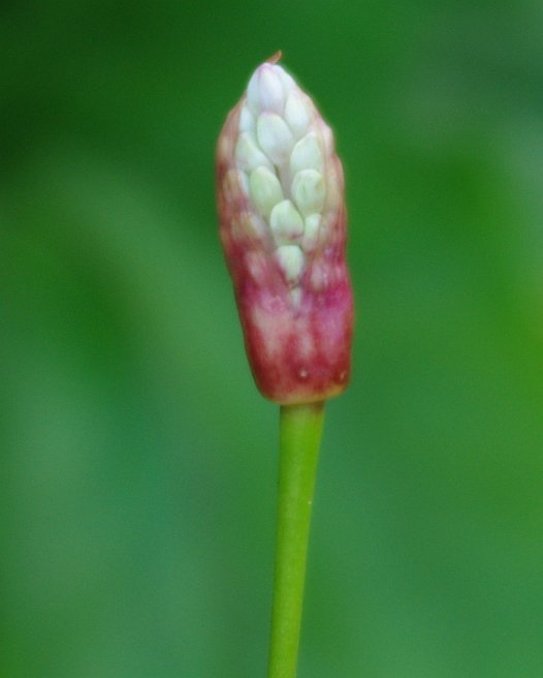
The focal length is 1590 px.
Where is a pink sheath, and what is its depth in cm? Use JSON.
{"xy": [265, 297], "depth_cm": 10.1}
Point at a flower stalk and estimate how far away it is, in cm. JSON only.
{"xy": [289, 300], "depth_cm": 10.1}
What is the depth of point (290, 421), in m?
0.103
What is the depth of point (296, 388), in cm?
10.2
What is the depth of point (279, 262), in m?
0.100
